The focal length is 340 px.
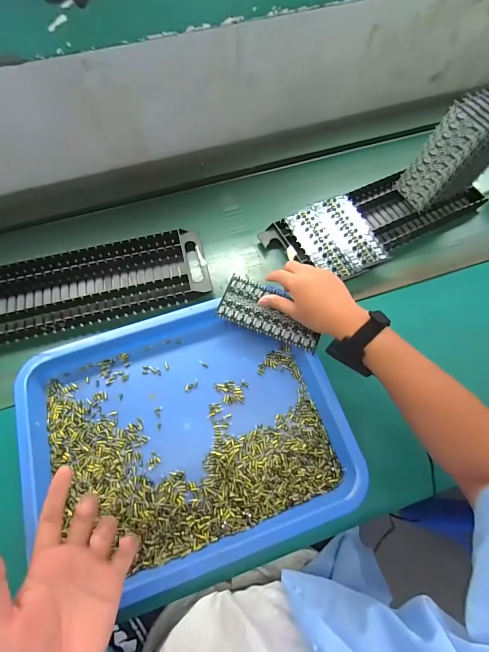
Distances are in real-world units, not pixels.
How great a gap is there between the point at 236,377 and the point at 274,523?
20.2 centimetres

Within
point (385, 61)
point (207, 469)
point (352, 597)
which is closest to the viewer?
point (352, 597)

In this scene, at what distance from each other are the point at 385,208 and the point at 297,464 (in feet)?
1.700

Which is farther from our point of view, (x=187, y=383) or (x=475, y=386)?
(x=475, y=386)

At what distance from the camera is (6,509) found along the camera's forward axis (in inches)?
20.24

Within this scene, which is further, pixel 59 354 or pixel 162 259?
pixel 162 259

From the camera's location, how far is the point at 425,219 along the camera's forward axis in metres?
0.652

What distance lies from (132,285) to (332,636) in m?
0.520

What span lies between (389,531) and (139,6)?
0.875m

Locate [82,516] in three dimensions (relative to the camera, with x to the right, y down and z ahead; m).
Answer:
(-0.155, 0.181, 0.326)

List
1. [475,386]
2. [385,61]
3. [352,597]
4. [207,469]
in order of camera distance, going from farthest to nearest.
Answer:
1. [385,61]
2. [475,386]
3. [207,469]
4. [352,597]

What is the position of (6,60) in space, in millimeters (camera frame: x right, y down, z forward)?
(-132, -147, 181)

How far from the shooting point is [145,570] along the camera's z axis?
42.7cm

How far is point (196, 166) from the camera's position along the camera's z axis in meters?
0.715

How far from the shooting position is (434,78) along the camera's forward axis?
2.445 ft

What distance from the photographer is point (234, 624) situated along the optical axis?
35.7cm

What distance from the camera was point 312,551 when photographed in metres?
0.502

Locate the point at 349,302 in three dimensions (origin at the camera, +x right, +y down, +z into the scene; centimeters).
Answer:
(14.3, -3.3, 46.1)

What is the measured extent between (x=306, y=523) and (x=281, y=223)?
0.487 m

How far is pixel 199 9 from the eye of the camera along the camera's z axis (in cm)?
18.9

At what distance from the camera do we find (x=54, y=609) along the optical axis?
0.295 meters

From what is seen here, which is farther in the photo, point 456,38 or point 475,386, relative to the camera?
point 456,38

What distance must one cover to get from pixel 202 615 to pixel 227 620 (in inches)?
1.53
